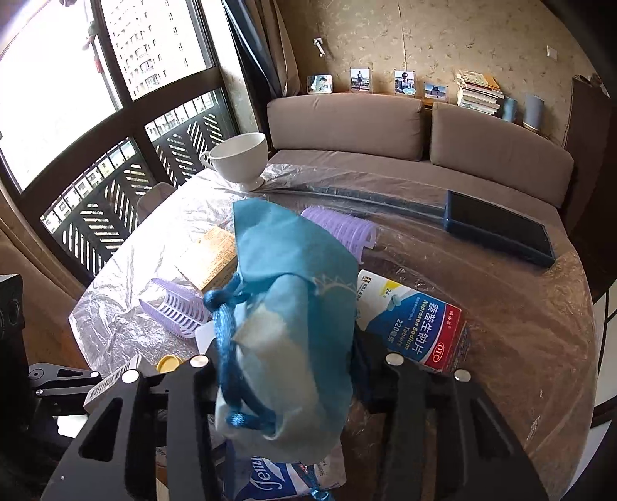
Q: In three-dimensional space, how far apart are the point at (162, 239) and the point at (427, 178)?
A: approximately 112.0 centimetres
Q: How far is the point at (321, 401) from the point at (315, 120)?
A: approximately 139.4 centimetres
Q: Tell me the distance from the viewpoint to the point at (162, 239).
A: approximately 30.9 centimetres
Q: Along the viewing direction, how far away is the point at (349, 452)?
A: approximately 11.8 centimetres
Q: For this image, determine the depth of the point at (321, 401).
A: approximately 7.5 centimetres
